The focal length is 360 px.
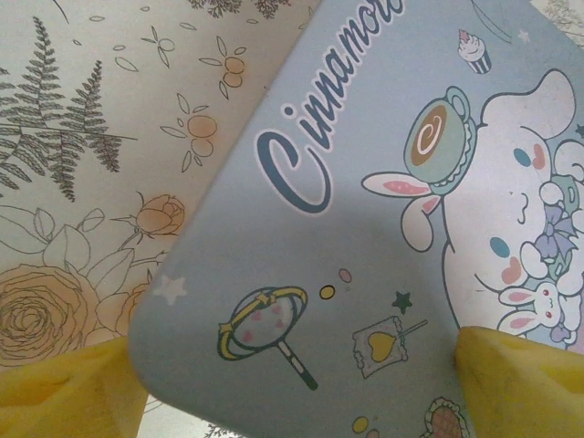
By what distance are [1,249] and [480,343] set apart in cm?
15.5

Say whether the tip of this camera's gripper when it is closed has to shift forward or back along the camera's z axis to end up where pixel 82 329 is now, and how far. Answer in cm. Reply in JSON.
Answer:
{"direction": "forward", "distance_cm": 3.5}

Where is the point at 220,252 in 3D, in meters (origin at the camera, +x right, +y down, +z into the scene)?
(-0.016, 0.007, 0.076)

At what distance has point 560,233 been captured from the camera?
0.386 feet

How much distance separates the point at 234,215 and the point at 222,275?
0.013 metres

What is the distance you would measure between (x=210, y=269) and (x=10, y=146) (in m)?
0.113

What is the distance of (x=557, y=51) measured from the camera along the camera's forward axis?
138mm

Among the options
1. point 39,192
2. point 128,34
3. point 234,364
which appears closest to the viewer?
point 234,364

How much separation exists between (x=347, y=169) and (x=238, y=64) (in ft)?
0.359

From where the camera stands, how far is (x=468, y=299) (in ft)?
0.324

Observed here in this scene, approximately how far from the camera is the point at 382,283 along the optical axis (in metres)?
0.091

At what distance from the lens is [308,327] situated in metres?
0.081

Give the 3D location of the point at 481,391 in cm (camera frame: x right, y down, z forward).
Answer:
(4.2, 3.9, 8.0)

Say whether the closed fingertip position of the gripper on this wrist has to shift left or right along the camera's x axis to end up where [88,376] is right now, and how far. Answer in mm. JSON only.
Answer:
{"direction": "left", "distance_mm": 43}

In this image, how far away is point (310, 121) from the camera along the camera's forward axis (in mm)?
92

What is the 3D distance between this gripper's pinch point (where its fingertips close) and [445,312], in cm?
4.0

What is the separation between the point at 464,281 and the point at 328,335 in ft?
0.146

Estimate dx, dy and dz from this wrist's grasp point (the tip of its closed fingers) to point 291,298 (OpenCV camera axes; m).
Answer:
(-0.003, -0.016, -0.013)

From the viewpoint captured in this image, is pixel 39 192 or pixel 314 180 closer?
pixel 314 180

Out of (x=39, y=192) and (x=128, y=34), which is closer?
(x=39, y=192)

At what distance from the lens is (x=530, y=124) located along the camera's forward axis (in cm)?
12.4

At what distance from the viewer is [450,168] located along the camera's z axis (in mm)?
106

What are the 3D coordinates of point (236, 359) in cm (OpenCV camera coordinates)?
(-1.2, 2.9, 7.3)

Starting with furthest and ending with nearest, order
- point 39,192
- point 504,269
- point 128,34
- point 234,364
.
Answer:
point 128,34
point 39,192
point 504,269
point 234,364

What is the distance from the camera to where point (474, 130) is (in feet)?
0.370

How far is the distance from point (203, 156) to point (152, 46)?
0.056 m
